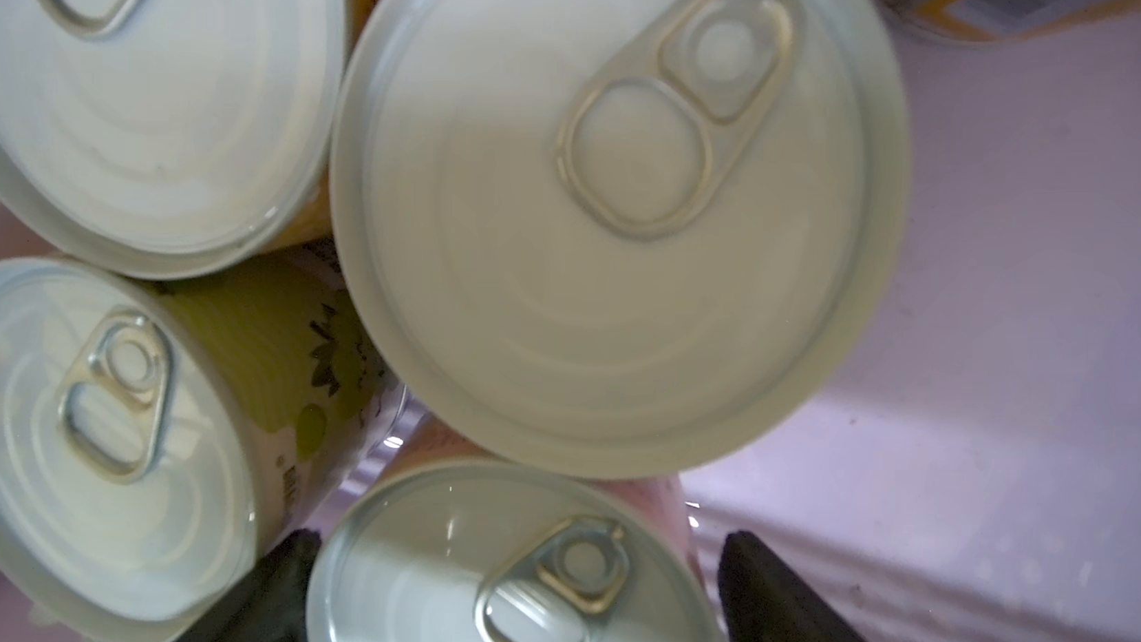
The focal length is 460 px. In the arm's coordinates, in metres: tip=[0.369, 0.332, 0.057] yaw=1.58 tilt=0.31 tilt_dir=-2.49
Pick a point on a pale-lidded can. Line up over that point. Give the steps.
Pale-lidded can: at (501, 578)
Going straight down, the gripper lands at: (513, 554)
Gap right in the picture ≈ 0.000 m
Gap up in the picture ≈ 0.005 m (measured in the arm's xy plane; from this camera angle, the point appears below the landing spot)
Picture right, in the arm's axes = (cos(yaw), sin(yaw)) = (cos(1.58), sin(1.58)) = (-0.009, 1.000)
Picture up, in the arm's axes = (-sin(yaw), cos(yaw)) = (-1.000, -0.009)
Move = gap right × picture right + gap up × picture up = 0.000 × (-0.009, 1.000) + 0.005 × (-1.000, -0.009) = (-0.005, 0.000) m
Target = tip + move = (0.369, 0.332) + (-0.005, 0.000) = (0.364, 0.332) m
Distance to move = √((-0.005)² + 0.000²) = 0.005 m
Lined up before the move (within 0.02 m)? 0.005 < 0.02, so yes
